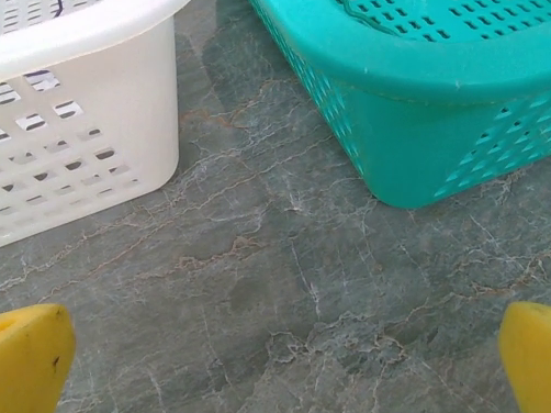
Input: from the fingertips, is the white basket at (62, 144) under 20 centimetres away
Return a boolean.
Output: True
